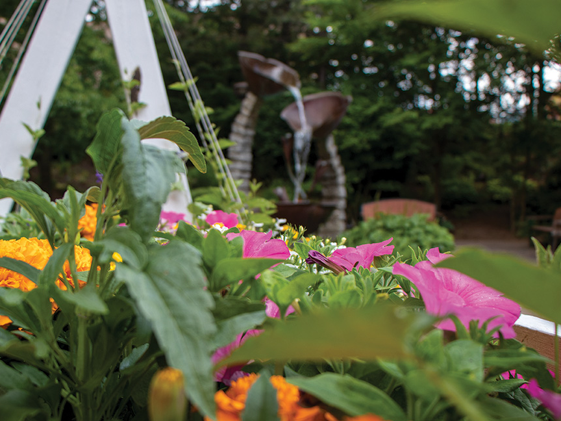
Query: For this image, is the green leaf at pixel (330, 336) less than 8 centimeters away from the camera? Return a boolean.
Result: false
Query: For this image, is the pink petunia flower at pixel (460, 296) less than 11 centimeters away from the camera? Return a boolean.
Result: false
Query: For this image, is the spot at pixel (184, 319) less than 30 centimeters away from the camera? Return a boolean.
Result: true
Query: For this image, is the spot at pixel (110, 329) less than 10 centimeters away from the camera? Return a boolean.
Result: false
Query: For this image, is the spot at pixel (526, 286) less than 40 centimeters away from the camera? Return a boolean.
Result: true
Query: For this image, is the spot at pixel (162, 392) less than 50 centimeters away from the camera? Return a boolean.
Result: true
